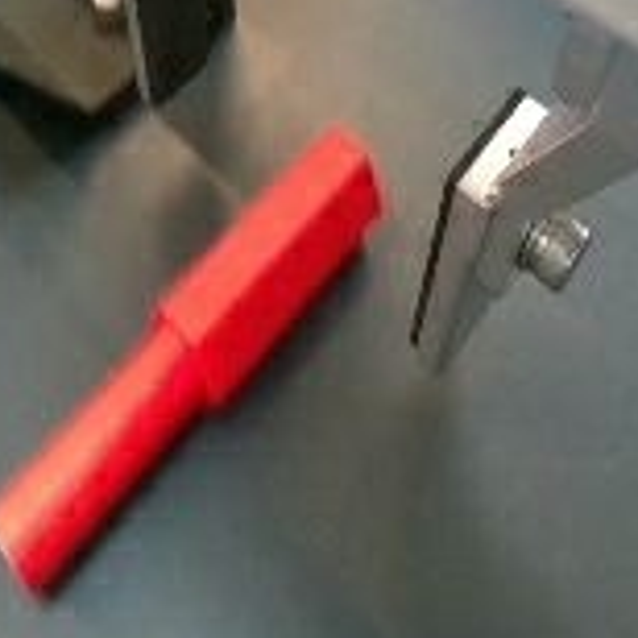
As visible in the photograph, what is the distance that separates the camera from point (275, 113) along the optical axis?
0.18m

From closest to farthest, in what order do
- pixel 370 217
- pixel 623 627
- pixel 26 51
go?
pixel 623 627 → pixel 370 217 → pixel 26 51

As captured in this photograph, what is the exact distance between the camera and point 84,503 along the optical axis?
0.12 metres

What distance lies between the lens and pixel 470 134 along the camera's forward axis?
0.18 meters

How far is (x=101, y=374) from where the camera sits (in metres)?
0.15

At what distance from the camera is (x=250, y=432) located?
0.464ft

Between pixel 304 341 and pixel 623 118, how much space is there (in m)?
0.08

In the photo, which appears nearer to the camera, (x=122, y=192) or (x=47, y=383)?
(x=47, y=383)

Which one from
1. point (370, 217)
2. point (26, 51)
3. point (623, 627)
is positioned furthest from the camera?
point (26, 51)

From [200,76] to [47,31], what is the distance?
0.157 feet

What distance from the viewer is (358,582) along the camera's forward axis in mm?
129

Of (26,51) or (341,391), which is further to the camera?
(26,51)

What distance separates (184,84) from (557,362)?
11.8 cm

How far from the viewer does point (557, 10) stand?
21.0 centimetres

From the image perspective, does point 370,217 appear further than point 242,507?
Yes

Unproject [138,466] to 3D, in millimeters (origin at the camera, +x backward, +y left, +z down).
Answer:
(-126, 36, 22)

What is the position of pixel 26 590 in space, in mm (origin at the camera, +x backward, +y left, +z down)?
(-124, 58, 41)

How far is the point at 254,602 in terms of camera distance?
0.13 metres

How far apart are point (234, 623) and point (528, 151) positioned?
8.3 cm

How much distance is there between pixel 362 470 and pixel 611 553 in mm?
50

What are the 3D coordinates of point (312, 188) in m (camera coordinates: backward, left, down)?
(-0.146, 0.002, -0.022)

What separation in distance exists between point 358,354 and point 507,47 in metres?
0.10

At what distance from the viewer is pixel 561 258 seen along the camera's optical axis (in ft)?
0.36
